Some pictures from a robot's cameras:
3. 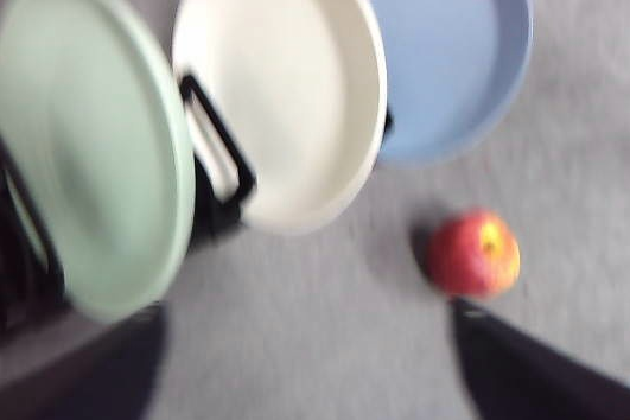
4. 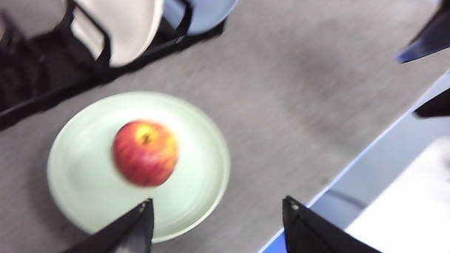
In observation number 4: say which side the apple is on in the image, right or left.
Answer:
left
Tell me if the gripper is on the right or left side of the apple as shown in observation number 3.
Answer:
left
